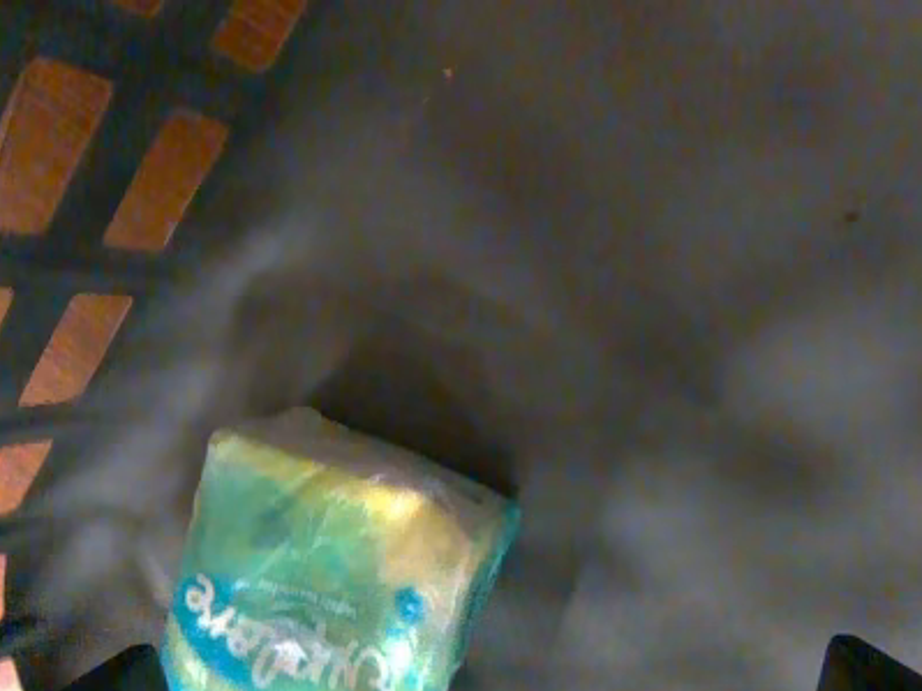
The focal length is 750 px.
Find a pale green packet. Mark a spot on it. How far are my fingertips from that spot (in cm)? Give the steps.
Where the fingertips would meet: at (488, 683), depth ≈ 9.5 cm
Pale green packet: at (350, 541), depth ≈ 13.0 cm
Forward = object depth − fingertip depth = 13.0 − 9.5 = 3.5 cm
Right of the fingertips ≈ -2.4 cm
Down from the fingertips ≈ -1.2 cm
Straight-line distance = √(forward² + right² + down²) = √(3.5² + (-2.4)² + (-1.2)²) = 4.4 cm
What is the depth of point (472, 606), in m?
0.136
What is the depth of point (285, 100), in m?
0.139
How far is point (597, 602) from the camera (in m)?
0.144
